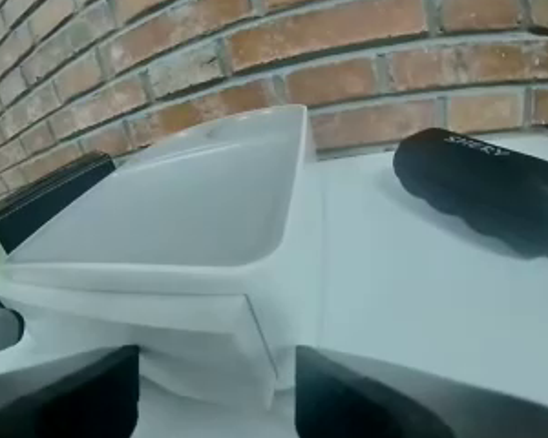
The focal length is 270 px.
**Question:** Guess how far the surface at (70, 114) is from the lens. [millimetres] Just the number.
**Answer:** 374

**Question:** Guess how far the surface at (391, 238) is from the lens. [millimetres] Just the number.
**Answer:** 210

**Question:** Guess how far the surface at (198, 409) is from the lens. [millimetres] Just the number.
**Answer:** 124

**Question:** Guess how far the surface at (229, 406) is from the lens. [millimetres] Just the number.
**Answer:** 124

